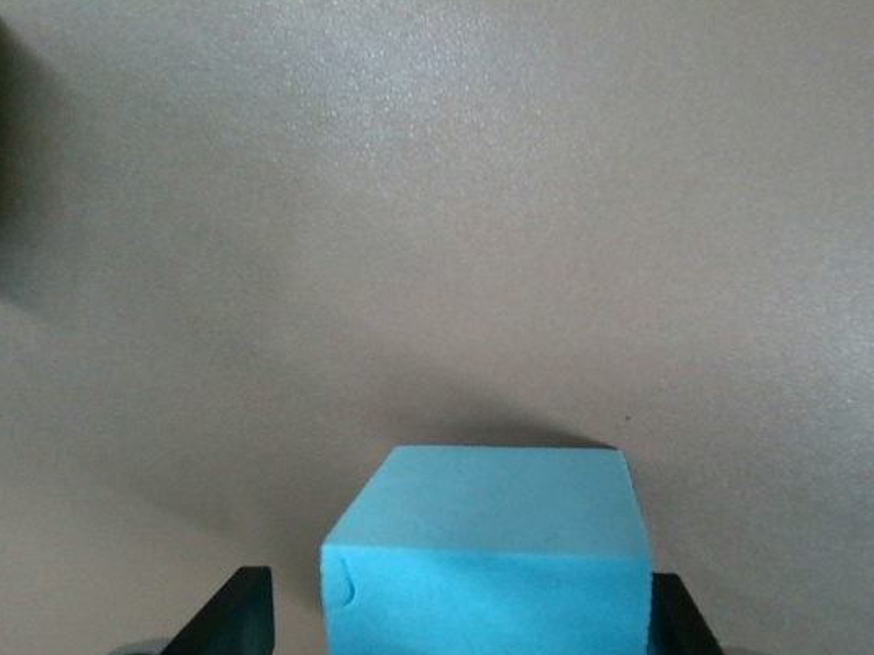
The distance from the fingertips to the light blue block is 55 mm.
